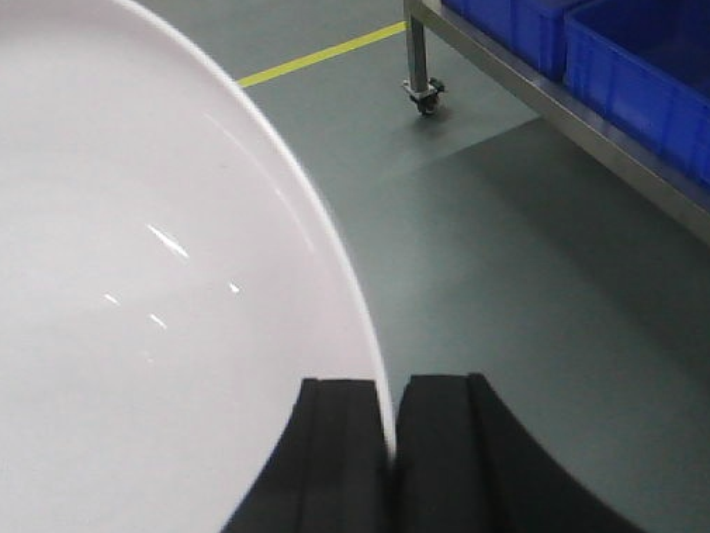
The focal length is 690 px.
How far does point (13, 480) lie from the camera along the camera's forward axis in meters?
0.171

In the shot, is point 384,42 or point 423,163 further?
point 384,42

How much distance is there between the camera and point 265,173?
5.63 inches

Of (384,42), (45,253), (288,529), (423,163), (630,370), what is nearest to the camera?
(288,529)

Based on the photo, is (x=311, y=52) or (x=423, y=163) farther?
(x=311, y=52)

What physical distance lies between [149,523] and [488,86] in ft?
6.714

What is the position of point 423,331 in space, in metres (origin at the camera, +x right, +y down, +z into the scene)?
(0.149, 0.139, 1.491)

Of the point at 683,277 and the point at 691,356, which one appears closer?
the point at 691,356

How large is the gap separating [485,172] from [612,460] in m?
0.828

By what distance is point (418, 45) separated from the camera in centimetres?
181.1

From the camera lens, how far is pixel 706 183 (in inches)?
43.39

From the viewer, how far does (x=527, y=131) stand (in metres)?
1.895

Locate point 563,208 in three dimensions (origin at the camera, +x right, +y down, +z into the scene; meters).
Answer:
(0.511, -0.142, 1.679)

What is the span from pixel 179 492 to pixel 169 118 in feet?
0.271

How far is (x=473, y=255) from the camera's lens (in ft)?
5.308

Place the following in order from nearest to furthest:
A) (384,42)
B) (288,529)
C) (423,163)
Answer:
(288,529) → (423,163) → (384,42)

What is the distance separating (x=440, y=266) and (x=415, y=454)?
59.85 inches

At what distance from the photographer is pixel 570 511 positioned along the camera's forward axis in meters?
0.077

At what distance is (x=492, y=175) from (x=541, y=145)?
0.581ft

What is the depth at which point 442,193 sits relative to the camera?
177.4 centimetres

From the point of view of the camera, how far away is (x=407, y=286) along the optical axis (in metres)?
1.580

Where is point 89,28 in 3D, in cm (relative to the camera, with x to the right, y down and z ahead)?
(-5.5, -4.9, 14.6)

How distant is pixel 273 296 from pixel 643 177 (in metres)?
1.156
